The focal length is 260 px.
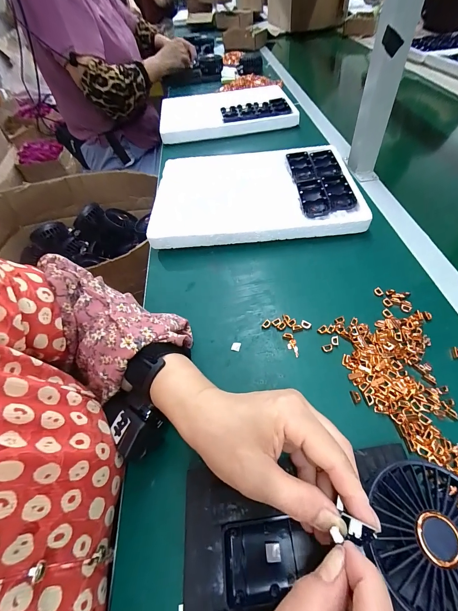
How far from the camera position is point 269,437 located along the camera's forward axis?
17.1cm

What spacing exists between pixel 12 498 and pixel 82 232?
75.7 centimetres

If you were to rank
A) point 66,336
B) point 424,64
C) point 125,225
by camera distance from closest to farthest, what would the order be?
point 66,336 < point 125,225 < point 424,64

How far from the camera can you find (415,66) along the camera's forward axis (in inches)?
40.97

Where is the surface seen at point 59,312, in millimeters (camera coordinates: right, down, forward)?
(-158, 7, 269)

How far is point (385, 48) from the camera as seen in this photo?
40.1cm

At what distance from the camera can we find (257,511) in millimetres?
200

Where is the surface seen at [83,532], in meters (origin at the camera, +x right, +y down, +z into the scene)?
(-0.100, 0.161, 0.198)

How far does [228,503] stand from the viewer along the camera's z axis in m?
0.205

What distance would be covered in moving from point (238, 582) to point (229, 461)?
96 mm

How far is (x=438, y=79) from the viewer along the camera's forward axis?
94.4 cm

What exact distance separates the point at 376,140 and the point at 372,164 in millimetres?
42

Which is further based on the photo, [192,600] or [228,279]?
[228,279]

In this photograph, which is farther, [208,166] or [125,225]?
[125,225]

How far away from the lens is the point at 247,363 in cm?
30.5

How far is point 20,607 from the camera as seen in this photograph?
0.534 ft

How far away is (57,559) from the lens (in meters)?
0.182

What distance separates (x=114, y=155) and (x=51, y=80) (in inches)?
12.24

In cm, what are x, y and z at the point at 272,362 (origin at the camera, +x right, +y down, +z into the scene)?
(5.3, 6.6, 30.2)

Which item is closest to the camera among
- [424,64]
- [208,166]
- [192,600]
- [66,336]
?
[192,600]

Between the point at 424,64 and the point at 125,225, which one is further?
the point at 424,64

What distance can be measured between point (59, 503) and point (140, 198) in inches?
30.84

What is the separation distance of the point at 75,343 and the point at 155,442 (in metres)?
0.131
